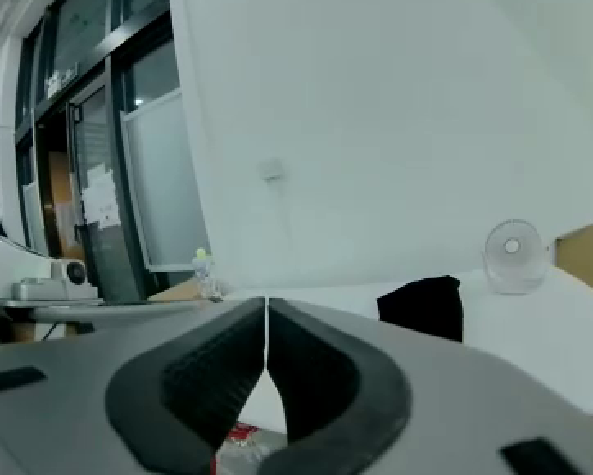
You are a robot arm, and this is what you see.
the point at x=54, y=151/the point at x=97, y=22 farther from lens = point at x=54, y=151
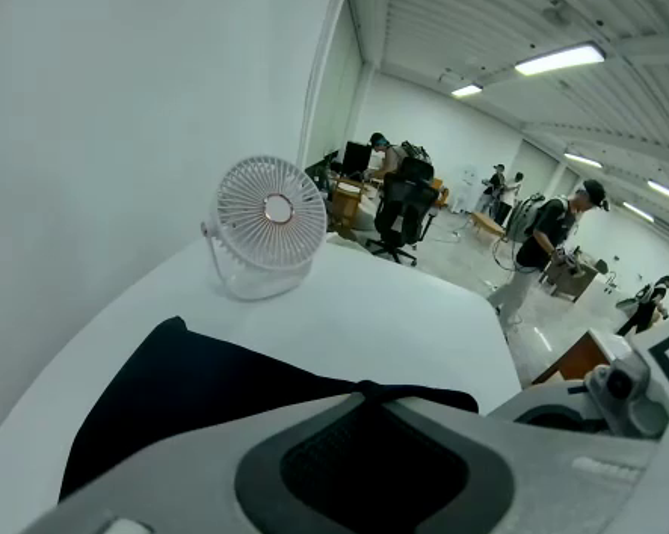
the point at x=159, y=297/the point at x=390, y=239 farther from lens = point at x=390, y=239
